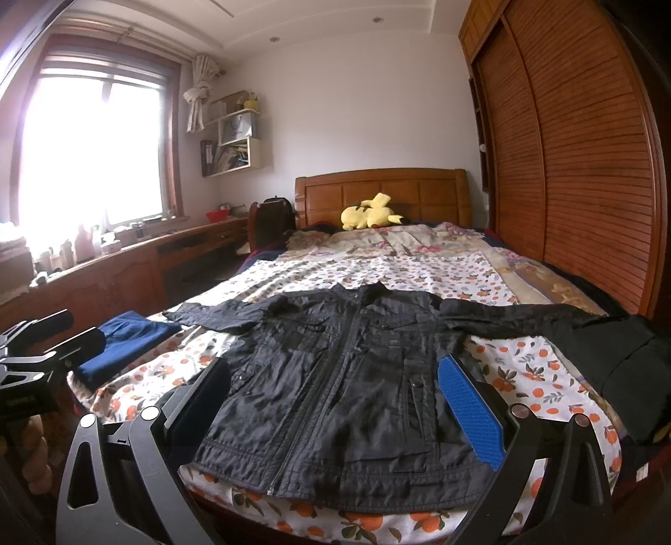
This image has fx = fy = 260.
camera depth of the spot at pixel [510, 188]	124 centimeters.
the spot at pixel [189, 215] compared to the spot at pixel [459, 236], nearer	The spot at pixel [459, 236].
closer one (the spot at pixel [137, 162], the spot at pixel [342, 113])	The spot at pixel [137, 162].
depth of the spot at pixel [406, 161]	195 centimeters.
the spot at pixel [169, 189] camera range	175 centimeters.
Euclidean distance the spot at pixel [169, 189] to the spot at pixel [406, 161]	204 centimeters.
